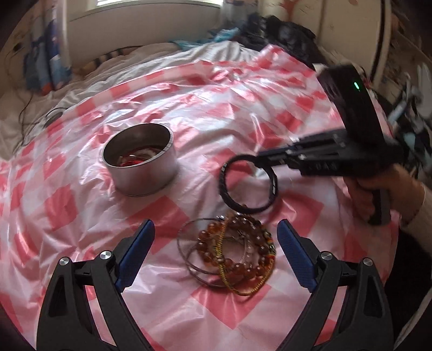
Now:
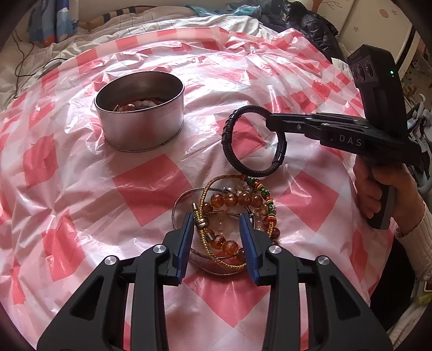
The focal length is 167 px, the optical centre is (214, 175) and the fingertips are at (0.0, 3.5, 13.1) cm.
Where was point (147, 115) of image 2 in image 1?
[146, 168]
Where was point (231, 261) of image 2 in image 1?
[229, 275]
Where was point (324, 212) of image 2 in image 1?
[310, 223]
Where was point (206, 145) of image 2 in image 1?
[198, 183]
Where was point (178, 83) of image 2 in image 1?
[168, 133]
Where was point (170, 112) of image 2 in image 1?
[165, 161]
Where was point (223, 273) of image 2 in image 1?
[222, 285]
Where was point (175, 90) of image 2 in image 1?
[167, 138]
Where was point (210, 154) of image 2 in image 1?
[203, 190]
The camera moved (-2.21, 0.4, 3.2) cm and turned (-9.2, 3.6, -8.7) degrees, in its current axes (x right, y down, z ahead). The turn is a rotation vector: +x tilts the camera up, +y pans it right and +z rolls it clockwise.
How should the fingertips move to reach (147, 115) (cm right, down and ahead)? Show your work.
Same point in image 1: (146, 168)
Lens distortion: too large to triangulate
Depth ≈ 12.7 cm
Right of the camera ≈ -5.7 cm
Down from the camera ≈ -5.1 cm
Offset = (right, down, depth) - fingertips = (-5.7, -5.1, 12.7) - (0.0, 3.5, 13.1) = (-5.7, -8.6, -0.4) cm
Would closing now pinch that exact spot? no
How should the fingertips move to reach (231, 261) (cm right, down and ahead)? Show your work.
Same point in image 1: (229, 275)
Lens distortion: too large to triangulate
Depth ≈ 11.6 cm
Right of the camera ≈ 1.3 cm
Down from the camera ≈ 6.6 cm
Offset = (right, down, depth) - fingertips = (1.3, 6.6, 11.6) - (0.0, 3.5, 13.1) = (1.3, 3.1, -1.5) cm
Would closing now pinch that exact spot? no
